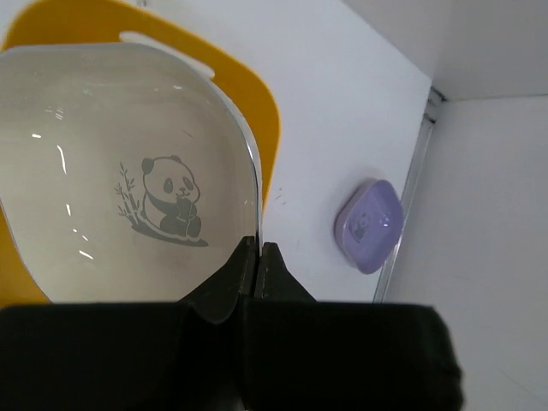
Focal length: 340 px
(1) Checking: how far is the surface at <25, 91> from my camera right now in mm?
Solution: 148
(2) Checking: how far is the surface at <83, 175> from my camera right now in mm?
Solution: 166
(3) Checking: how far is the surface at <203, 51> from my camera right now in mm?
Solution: 265
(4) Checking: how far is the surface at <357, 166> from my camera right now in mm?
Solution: 563
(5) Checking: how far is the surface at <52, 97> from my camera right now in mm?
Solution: 151
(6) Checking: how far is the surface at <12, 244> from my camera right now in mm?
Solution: 296
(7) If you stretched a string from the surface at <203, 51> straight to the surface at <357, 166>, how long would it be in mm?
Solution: 360
